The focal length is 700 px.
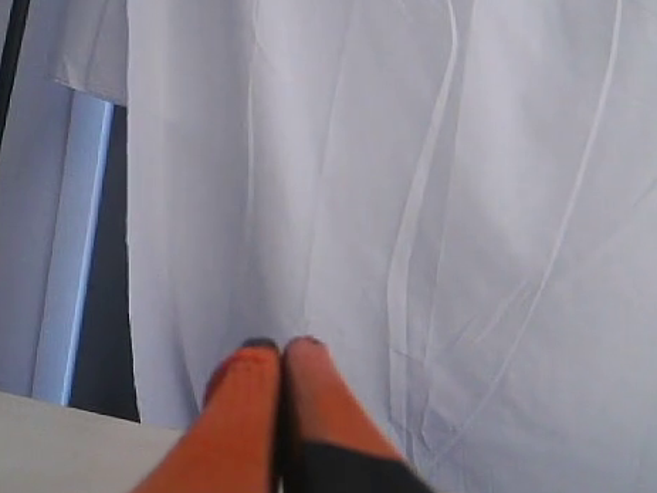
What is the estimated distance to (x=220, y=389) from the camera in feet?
0.313

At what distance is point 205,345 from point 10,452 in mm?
237

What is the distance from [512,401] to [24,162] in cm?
70.3

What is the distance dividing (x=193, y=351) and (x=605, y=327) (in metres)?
0.442

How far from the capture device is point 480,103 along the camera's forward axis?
702 millimetres

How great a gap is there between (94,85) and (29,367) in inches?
21.85

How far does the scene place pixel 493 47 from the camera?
69.1 cm

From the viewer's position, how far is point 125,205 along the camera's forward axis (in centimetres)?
79.8

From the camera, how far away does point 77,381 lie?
1.069 m

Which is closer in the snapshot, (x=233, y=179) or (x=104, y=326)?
(x=233, y=179)

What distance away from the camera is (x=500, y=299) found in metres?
0.754

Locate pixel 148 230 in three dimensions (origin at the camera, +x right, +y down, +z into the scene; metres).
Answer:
(-0.198, -0.017, 0.756)

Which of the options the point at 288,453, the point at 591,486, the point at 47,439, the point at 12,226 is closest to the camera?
the point at 288,453

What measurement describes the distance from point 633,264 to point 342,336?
303mm

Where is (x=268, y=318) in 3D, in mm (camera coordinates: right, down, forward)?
(-66, 79, 768)

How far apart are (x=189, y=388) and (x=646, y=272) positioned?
20.03 inches

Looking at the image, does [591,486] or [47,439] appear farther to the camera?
[591,486]

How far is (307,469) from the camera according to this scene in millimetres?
79

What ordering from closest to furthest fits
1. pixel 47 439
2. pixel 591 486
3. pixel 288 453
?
pixel 288 453 → pixel 47 439 → pixel 591 486

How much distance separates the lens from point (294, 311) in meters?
0.763

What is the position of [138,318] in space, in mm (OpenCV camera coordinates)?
(-213, 81, 775)

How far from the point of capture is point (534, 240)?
0.734m

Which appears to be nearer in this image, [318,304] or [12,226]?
[318,304]
